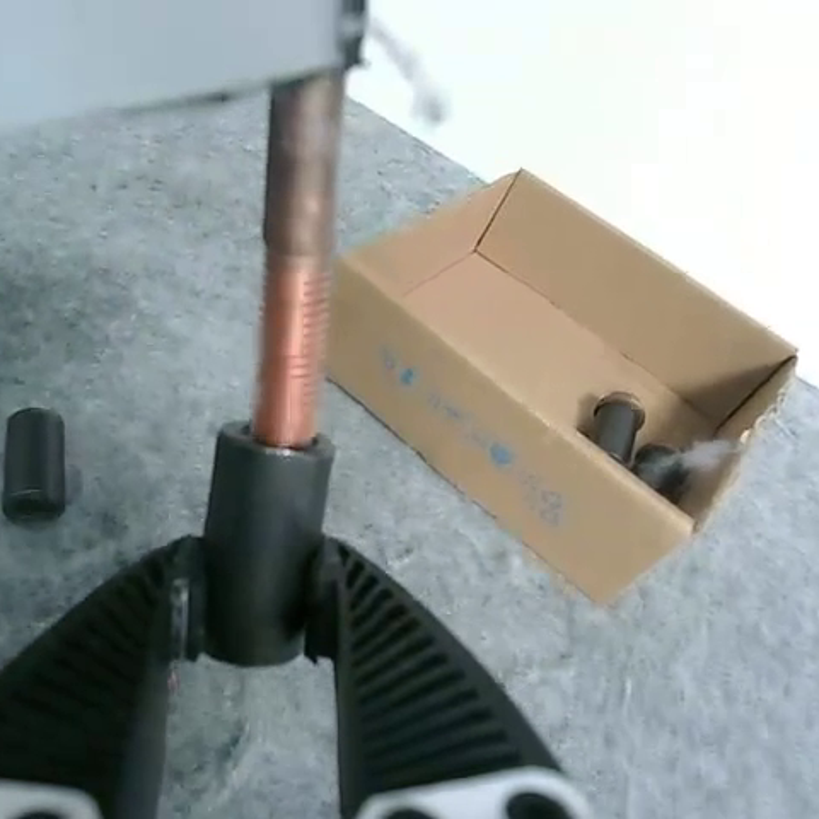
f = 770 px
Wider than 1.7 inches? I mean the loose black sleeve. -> no
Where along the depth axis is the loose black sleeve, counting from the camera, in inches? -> 9.2 inches
